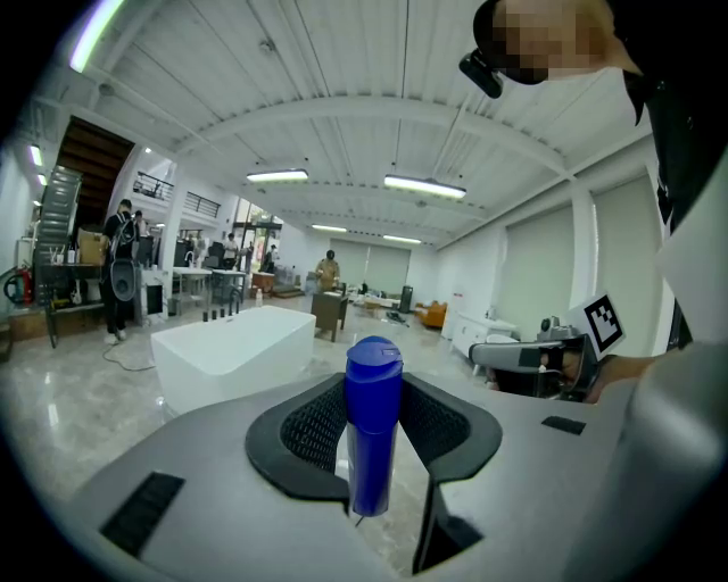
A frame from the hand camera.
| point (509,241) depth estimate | 2.67 meters |
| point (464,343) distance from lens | 2.67 meters |
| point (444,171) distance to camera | 2.13 meters |
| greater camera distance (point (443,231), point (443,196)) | point (443,231) |
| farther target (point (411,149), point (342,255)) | point (342,255) |
